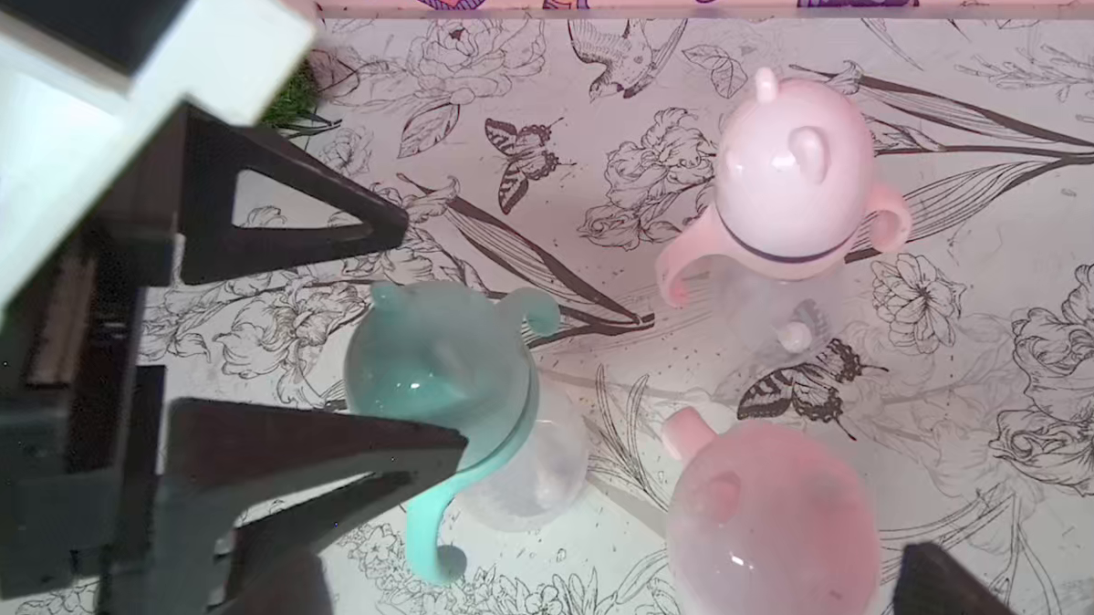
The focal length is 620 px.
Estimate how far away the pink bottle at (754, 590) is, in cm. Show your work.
Physical size: about 5.6 cm
Endpoints: (676, 594), (876, 585)
Size in the image = sqrt((876 - 676)^2 + (594 - 585)^2) = 200 px
Depth = focal length * physical size / size in the image = 620 * 5.6 / 200 = 17.4 cm
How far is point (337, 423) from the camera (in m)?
0.153
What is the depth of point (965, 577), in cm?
8.4
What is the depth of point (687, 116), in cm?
49.8
